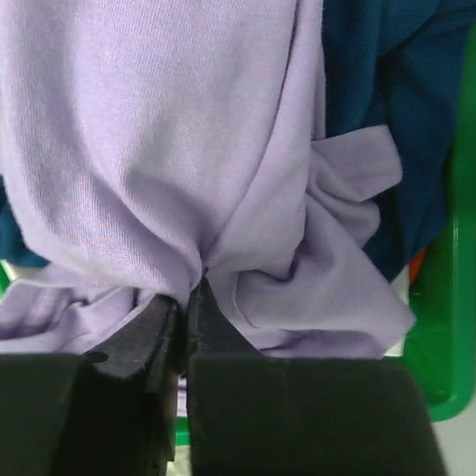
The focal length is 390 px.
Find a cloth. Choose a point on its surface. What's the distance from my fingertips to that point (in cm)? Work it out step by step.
Where the fingertips would meet: at (187, 284), depth ≈ 14.9 cm
Cloth: at (161, 153), depth ≈ 10.9 cm
Forward = object depth - fingertip depth = 10.9 - 14.9 = -4.0 cm
Right of the fingertips ≈ -0.6 cm
Down from the fingertips ≈ -4.2 cm
Distance = sqrt(forward^2 + right^2 + down^2) = sqrt((-4.0)^2 + (-0.6)^2 + (-4.2)^2) = 5.8 cm
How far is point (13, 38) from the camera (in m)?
0.10
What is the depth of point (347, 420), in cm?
3.0
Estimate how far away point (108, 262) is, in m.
0.11
